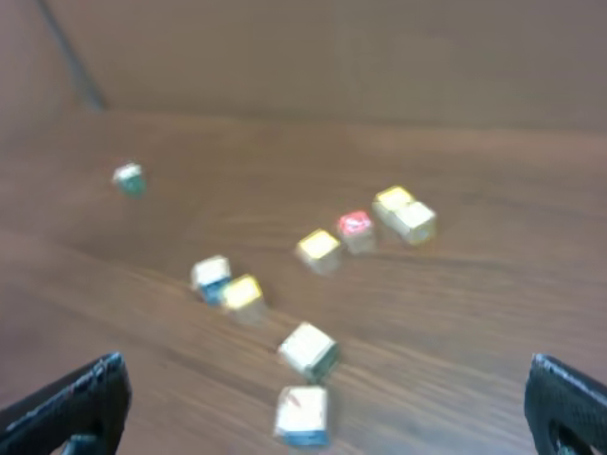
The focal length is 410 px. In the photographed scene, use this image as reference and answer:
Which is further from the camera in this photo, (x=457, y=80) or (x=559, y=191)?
(x=457, y=80)

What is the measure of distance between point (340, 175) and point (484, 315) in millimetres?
278

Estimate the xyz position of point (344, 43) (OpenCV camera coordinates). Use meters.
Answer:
(0.061, -0.268, 0.591)

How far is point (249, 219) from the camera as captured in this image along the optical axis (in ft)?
1.740

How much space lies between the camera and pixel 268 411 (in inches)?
13.11

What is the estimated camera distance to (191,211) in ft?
1.878

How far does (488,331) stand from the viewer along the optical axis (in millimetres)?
338

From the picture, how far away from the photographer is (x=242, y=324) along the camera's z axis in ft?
1.328

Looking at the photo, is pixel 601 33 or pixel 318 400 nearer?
pixel 318 400

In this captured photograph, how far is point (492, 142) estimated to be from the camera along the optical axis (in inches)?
21.17

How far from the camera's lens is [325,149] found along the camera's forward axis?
2.021ft

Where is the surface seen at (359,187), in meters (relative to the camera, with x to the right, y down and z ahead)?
(0.073, -0.052, 0.527)

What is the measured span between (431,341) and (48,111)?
1.011 m

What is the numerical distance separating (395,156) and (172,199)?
326 millimetres

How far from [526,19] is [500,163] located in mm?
168

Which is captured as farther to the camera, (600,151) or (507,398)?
(600,151)

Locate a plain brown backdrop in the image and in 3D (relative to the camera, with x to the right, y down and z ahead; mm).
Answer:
(431, 51), at (172, -236, 536)

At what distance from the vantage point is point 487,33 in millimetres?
491
